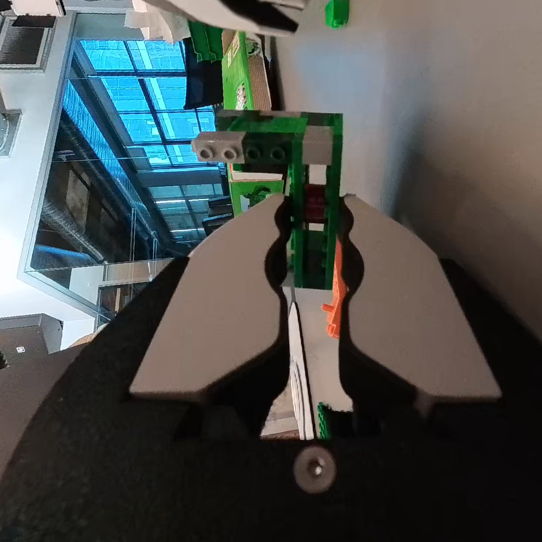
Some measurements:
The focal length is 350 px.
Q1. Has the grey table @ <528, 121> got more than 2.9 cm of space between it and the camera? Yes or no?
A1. Yes.

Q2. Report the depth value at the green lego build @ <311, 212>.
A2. 12.5 cm.

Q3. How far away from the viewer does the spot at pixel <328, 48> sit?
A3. 20.1 cm.

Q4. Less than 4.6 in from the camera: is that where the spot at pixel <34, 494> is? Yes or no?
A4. Yes.

